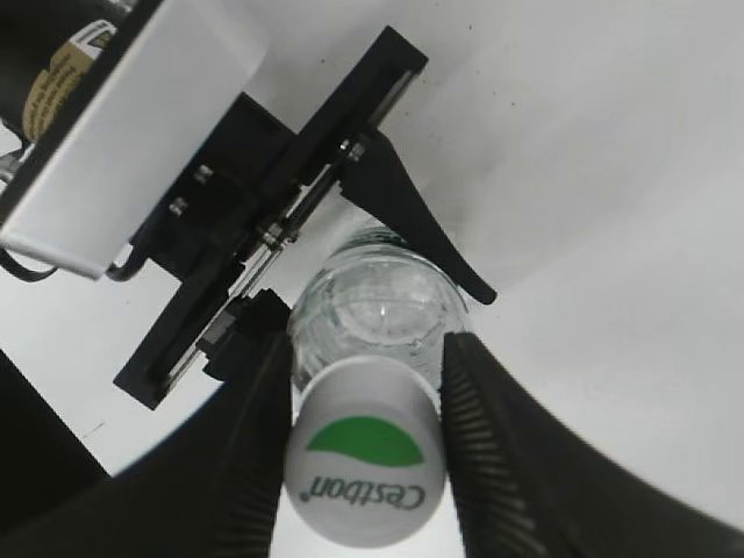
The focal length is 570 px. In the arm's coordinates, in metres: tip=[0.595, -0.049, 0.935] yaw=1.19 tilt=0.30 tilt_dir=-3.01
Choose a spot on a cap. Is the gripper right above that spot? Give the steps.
Cap: pixel (363, 471)
Where the gripper would land: (369, 377)
Gap right in the image ≈ 0.000 m
Gap up in the image ≈ -0.012 m
Image right, in the arm's axes = (cos(yaw), sin(yaw)) = (cos(1.19), sin(1.19)) = (0.372, 0.928)
Image up, in the arm's axes = (-sin(yaw), cos(yaw)) = (-0.928, 0.372)
Move = gap right * image right + gap up * image up = 0.000 * (0.372, 0.928) + (-0.012) * (-0.928, 0.372) = (0.011, -0.004) m
New position = tip + move = (0.595, -0.049) + (0.011, -0.004) = (0.606, -0.053) m
Distance to move = sqrt(0.011^2 + (-0.004)^2) = 0.012 m
Lined up (within 0.02 m)? 0.012 < 0.02, so yes
